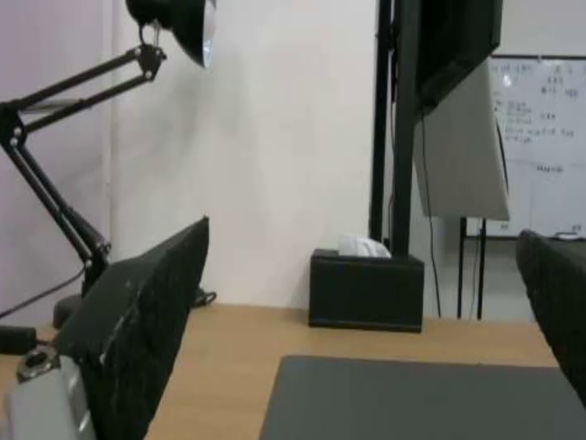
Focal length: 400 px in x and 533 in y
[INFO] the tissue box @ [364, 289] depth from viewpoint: 68.8 centimetres.
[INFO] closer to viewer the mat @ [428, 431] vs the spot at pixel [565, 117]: The mat @ [428, 431].
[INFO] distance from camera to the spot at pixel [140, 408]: 9.1 centimetres.
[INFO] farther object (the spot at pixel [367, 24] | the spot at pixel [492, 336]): The spot at pixel [367, 24].
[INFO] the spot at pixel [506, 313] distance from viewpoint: 287.7 centimetres.
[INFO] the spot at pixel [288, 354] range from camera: 57.1 centimetres.
